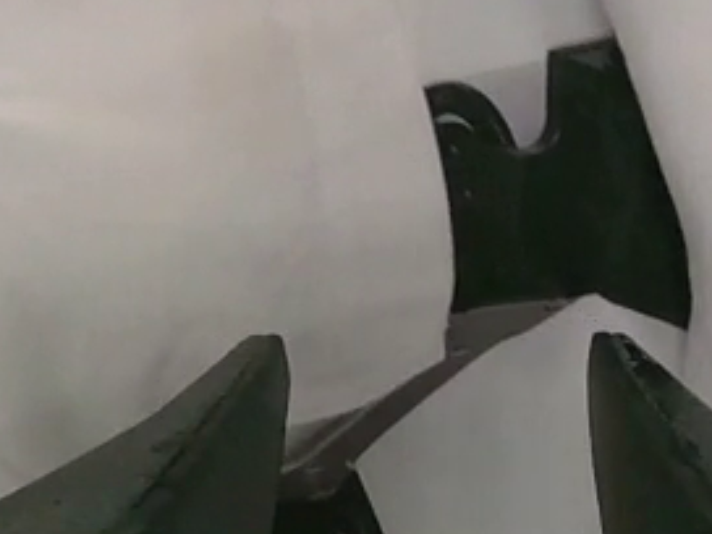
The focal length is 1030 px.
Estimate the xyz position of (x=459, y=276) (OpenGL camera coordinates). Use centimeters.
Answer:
(1.9, -0.1, -18.7)

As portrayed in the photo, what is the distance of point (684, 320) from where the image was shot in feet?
0.58

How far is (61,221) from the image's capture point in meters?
0.20

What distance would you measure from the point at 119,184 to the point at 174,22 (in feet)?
0.11

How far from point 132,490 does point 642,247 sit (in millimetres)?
111

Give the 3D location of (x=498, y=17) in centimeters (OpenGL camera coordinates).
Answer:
(2.4, 4.3, -17.1)

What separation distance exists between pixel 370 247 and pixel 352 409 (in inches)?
1.32

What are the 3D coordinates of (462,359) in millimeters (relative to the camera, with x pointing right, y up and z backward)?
(20, -17, -191)

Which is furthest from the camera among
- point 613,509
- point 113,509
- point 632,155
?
point 632,155

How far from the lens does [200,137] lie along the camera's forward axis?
191mm

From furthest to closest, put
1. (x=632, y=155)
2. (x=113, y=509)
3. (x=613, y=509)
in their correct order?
(x=632, y=155) > (x=613, y=509) > (x=113, y=509)

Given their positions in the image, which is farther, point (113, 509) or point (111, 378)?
point (111, 378)

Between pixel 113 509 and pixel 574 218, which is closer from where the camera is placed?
pixel 113 509

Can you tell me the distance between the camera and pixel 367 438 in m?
0.20

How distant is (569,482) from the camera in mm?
188

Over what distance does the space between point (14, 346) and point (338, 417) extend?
0.07 meters

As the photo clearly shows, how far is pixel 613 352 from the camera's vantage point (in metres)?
0.14

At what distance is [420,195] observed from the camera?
0.18 meters

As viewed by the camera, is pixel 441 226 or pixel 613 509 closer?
pixel 613 509

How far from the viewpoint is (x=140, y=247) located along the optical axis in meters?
0.20

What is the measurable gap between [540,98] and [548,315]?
0.128 ft

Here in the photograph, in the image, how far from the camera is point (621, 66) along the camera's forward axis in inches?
6.61

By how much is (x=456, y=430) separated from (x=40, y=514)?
117 mm
